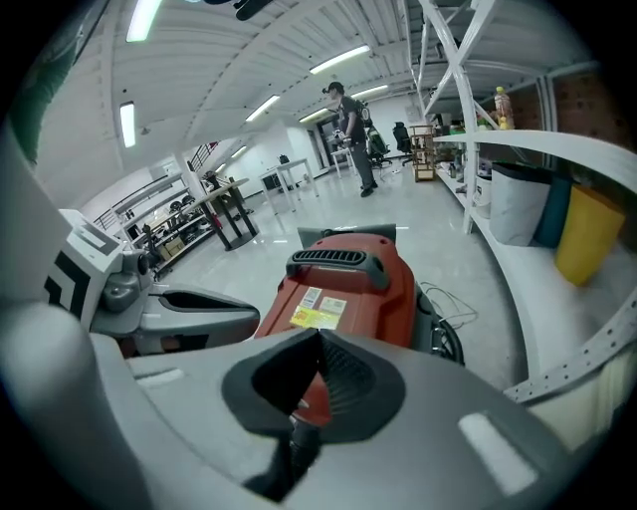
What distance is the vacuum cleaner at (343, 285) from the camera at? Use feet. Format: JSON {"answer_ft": 0.6}
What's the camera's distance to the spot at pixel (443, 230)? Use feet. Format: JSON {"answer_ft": 2.8}
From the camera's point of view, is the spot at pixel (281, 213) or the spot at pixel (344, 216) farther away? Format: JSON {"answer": "spot at pixel (281, 213)"}
